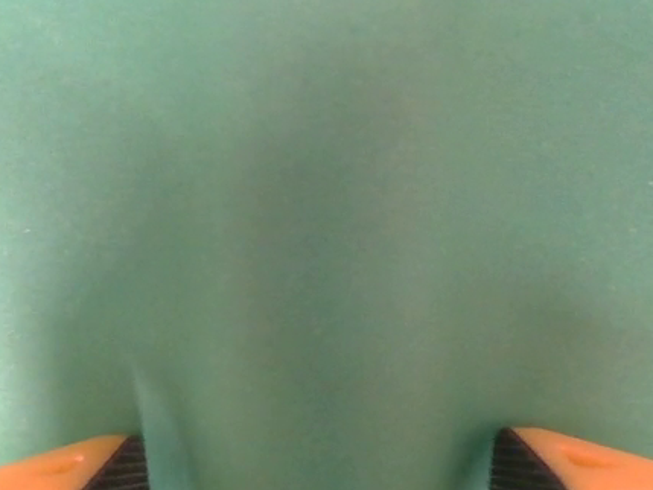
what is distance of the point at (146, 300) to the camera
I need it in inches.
Approximately 3.4 inches.
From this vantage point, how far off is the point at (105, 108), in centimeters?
Approximately 7.7 centimeters.
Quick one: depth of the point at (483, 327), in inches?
Approximately 3.5 inches.
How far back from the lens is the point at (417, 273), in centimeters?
Approximately 8.5 centimeters.
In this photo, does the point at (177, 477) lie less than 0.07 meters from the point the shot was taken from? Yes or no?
No.
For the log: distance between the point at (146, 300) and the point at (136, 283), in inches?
Approximately 0.1 inches.
